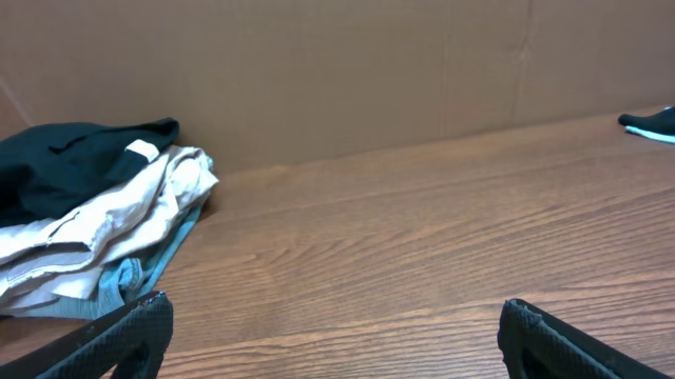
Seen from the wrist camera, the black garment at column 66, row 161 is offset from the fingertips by 10.9 inches left.
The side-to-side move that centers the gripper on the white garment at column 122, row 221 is 8.8 inches left.
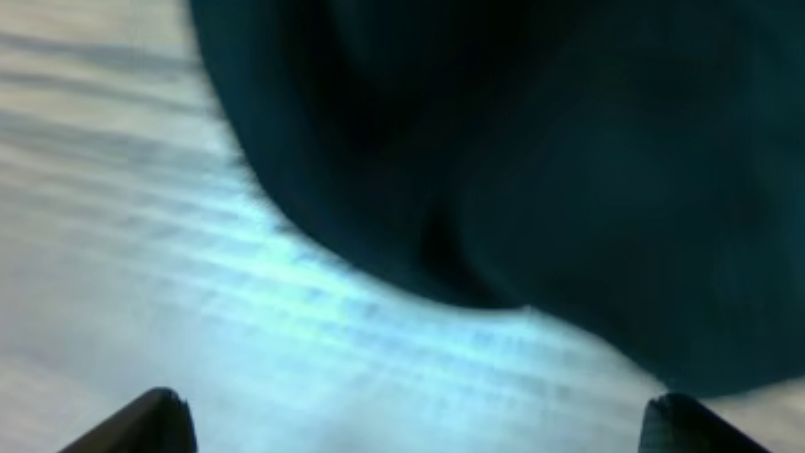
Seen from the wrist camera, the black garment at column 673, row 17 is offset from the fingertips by 1.9 inches right.
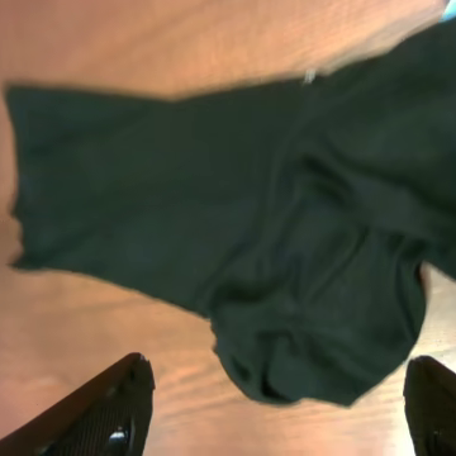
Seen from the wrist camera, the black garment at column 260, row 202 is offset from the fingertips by 0.8 inches left.
